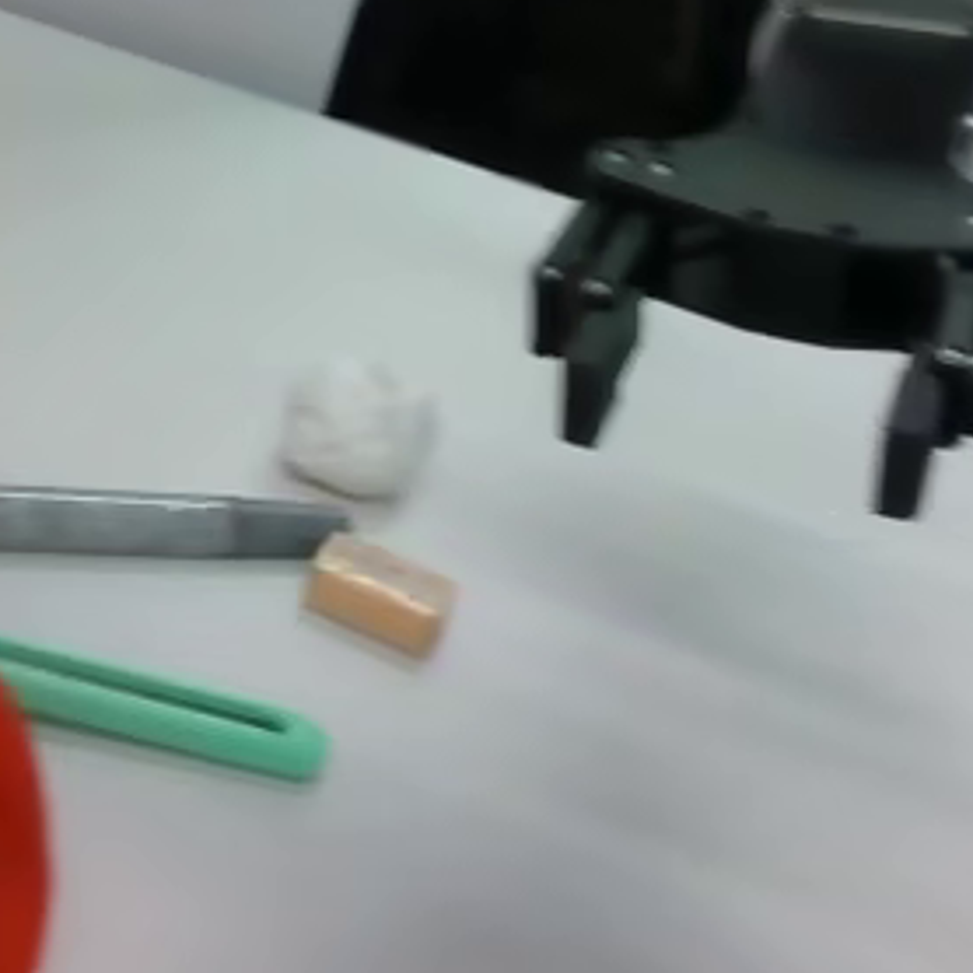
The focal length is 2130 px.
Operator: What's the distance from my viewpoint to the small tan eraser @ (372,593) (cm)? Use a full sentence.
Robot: The camera sees the small tan eraser @ (372,593) at a depth of 49.4 cm.
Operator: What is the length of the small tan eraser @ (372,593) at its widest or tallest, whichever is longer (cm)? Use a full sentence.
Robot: The overall length of the small tan eraser @ (372,593) works out to 3.2 cm.
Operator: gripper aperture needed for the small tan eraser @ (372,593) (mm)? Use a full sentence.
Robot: The small tan eraser @ (372,593) is roughly 21 mm across.
